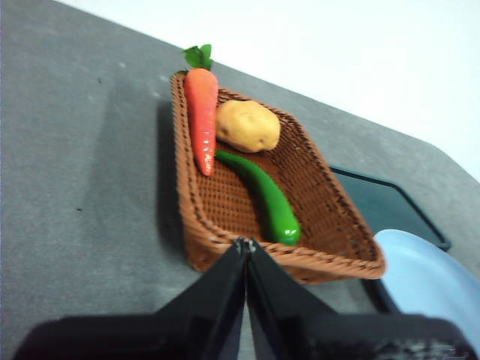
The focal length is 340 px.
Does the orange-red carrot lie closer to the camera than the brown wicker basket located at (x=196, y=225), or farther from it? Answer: farther
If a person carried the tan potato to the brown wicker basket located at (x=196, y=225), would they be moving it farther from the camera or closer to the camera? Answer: closer
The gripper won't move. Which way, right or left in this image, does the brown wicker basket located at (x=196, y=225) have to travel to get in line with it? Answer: right
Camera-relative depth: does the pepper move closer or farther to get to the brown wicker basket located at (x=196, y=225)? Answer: closer
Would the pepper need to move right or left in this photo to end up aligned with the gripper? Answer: left
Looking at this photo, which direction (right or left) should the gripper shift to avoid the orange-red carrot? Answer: right
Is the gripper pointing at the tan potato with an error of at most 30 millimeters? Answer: yes
